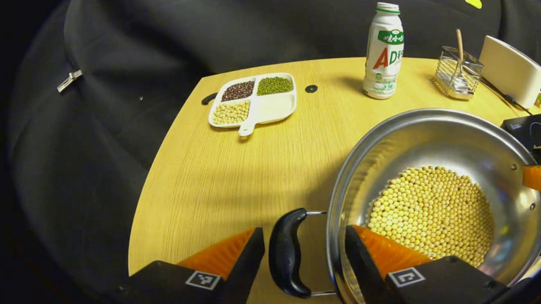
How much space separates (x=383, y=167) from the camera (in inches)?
7.31

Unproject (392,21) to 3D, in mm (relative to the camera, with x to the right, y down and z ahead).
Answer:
(179, -228, 194)

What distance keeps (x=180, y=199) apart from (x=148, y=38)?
0.508 meters

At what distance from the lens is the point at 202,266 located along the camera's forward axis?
0.290 feet

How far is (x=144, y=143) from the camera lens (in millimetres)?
579

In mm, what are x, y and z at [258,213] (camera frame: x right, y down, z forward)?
(-15, 79, 214)

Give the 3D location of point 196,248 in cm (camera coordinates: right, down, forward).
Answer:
(-8.9, 12.6, 19.2)

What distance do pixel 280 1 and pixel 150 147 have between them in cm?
65.1

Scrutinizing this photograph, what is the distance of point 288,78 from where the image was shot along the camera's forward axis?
38.4 cm

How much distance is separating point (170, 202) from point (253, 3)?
1.764 ft

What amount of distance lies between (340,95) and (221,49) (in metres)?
0.363

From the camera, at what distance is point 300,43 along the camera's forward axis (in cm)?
48.3

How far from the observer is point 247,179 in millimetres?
250

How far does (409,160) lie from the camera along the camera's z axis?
0.625 ft

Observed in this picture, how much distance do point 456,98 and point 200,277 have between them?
509mm

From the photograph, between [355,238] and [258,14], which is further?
[258,14]

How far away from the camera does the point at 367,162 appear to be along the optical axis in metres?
0.166

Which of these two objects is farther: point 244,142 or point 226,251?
point 244,142

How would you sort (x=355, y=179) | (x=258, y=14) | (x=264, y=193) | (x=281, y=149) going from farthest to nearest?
(x=258, y=14)
(x=281, y=149)
(x=264, y=193)
(x=355, y=179)

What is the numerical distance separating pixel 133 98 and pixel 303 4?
0.614 m

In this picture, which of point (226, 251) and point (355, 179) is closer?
point (226, 251)

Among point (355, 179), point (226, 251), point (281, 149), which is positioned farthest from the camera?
point (281, 149)

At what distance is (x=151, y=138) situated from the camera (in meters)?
0.605
